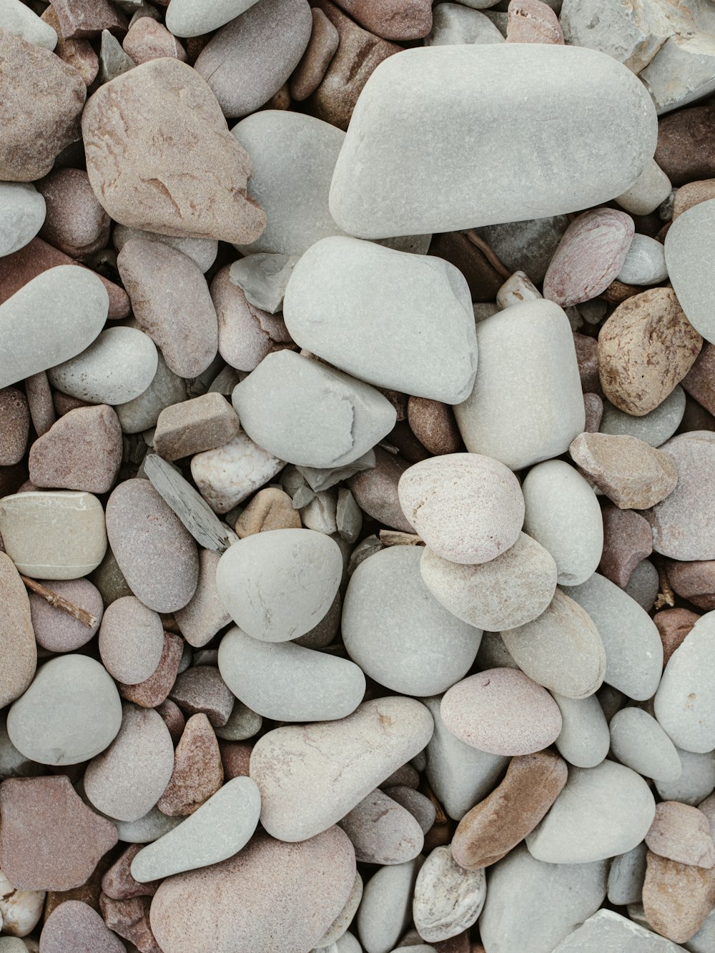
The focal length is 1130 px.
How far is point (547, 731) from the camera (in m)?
0.569
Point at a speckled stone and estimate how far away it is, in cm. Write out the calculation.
Location: (502, 713)
Opposite edges: (442, 701), (560, 723)
Apparent size = √((560 - 442)² + (723 - 701)²) = 120 px
Physical size ≈ 6.1 cm
Depth = focal length × physical size / apparent size = 1130 × 6.1 / 120 = 57.4 cm
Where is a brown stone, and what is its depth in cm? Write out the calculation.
Location: (176, 157)
Opposite edges: (107, 83), (242, 243)
Apparent size = √((242 - 107)² + (243 - 83)²) = 209 px
Physical size ≈ 9.9 cm
Depth = focal length × physical size / apparent size = 1130 × 9.9 / 209 = 53.5 cm
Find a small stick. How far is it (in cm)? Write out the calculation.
Location: (60, 603)
Opposite edges: (20, 577), (96, 624)
Apparent size = √((96 - 20)² + (624 - 577)²) = 89 px
Physical size ≈ 4.4 cm
Depth = focal length × physical size / apparent size = 1130 × 4.4 / 89 = 55.9 cm
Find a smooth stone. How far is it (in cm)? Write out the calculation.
Location: (456, 124)
Opposite edges: (336, 166), (653, 109)
Apparent size = √((653 - 336)² + (166 - 109)²) = 322 px
Physical size ≈ 15.2 cm
Depth = focal length × physical size / apparent size = 1130 × 15.2 / 322 = 53.3 cm
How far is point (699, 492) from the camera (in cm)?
59.7
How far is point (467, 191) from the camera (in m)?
0.541
